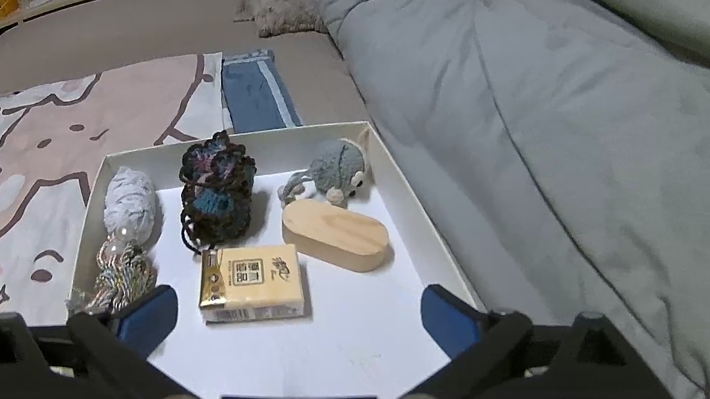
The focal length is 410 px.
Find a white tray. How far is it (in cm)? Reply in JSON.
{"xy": [425, 225], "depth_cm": 30.5}
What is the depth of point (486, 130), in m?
0.34
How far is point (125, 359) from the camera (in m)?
0.07
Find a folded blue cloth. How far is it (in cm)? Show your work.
Position in the image: (256, 95)
Edge pixels: (222, 101), (285, 87)
Span in pixels = √((285 − 222)² + (101 − 87)²) = 65 px
Physical span ≈ 8.6 cm
Distance = focal length × physical span / span in pixels = 410 × 8.6 / 65 = 54.2 cm
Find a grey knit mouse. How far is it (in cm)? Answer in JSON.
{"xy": [343, 166], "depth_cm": 36.4}
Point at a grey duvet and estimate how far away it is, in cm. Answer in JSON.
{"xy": [512, 57], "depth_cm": 34.5}
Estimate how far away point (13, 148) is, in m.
0.46
